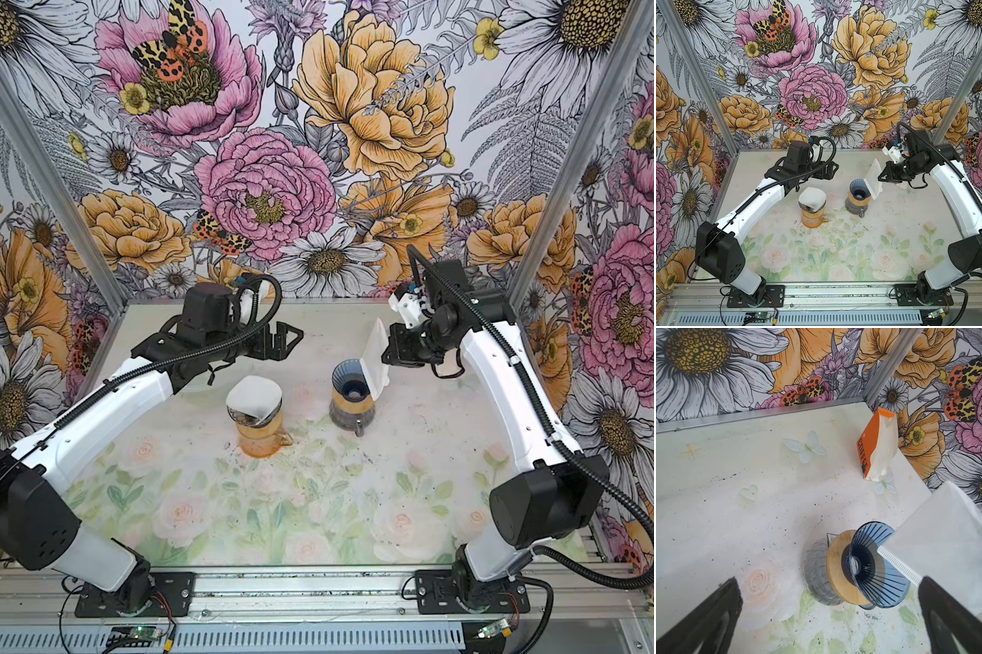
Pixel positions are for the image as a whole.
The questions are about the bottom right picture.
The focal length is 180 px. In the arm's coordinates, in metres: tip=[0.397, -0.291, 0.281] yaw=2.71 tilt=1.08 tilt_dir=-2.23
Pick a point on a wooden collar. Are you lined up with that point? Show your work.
Wooden collar: at (838, 567)
Going straight down, the gripper lands at: (767, 605)
Offset right in the image ≈ 0.080 m
Offset up in the image ≈ 0.040 m
Image right, in the arm's axes = (cos(yaw), sin(yaw)) = (cos(2.71), sin(2.71)) = (-0.908, 0.418)
Image up, in the arm's axes = (-sin(yaw), cos(yaw)) = (-0.418, -0.908)
Move = offset right × image right + offset up × image up = 0.080 × (-0.908, 0.418) + 0.040 × (-0.418, -0.908) = (-0.089, -0.003) m
Goal = tip + move = (0.397, -0.291) + (-0.089, -0.003) = (0.308, -0.294) m
Distance to move = √((-0.089)² + (-0.003)²) = 0.089 m
Lined up (within 0.02 m)? 0.089 ≥ 0.02, so no
